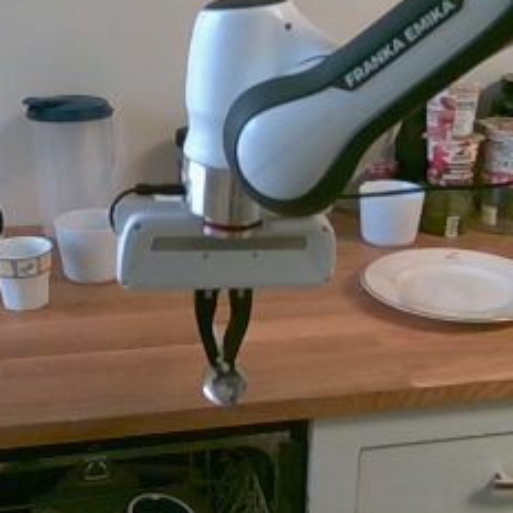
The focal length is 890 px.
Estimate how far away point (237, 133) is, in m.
0.626
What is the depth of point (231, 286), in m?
0.834
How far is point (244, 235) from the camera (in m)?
0.804
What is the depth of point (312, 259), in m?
0.824
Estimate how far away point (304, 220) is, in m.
0.791
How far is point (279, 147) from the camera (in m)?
0.611
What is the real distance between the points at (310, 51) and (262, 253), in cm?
19.4
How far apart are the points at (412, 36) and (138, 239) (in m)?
0.319
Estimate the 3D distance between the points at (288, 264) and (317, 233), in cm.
4.0
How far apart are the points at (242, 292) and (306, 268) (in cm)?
6.5
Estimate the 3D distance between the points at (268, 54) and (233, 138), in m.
0.109
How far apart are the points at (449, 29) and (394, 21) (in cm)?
3.5
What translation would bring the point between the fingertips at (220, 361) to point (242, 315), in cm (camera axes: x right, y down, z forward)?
2.2, -4.6, -3.7
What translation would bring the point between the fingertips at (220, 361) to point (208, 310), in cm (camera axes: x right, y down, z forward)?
-1.0, -5.0, -4.5
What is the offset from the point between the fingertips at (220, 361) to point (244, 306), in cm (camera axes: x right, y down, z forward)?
2.4, -5.5, -4.2
